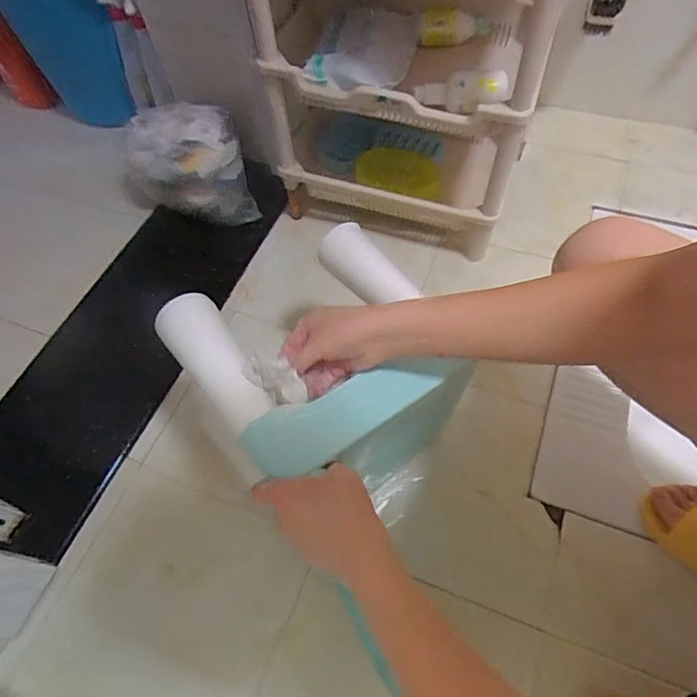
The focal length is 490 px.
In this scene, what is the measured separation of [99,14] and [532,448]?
1073 mm

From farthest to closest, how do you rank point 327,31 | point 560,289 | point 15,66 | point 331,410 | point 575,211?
1. point 15,66
2. point 575,211
3. point 327,31
4. point 331,410
5. point 560,289

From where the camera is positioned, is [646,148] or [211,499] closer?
[211,499]

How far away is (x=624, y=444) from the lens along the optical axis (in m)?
0.71

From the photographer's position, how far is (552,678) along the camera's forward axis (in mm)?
588

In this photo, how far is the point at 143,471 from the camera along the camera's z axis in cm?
74.5

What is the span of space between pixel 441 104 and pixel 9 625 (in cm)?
90.6

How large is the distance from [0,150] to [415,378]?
1.08 metres

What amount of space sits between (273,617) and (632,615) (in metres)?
0.45

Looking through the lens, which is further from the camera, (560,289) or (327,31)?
(327,31)

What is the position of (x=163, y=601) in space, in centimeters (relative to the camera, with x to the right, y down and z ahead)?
(-24.5, 33.6, 65.5)

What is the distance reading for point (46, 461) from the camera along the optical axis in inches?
32.48

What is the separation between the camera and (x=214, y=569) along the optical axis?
0.67 metres

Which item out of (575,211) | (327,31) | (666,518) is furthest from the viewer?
(575,211)

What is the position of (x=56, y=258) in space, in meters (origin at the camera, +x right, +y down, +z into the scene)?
(-0.560, -0.172, 0.950)

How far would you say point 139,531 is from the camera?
2.305ft

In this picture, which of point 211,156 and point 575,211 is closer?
point 211,156

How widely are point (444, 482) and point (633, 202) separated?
2.235 ft

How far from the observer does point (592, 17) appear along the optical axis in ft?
2.81

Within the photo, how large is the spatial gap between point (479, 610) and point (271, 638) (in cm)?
26.6

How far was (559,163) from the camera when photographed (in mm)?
1008

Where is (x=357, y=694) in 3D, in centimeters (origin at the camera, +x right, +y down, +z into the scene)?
(1.0, 40.1, 57.3)

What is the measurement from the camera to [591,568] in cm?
64.7
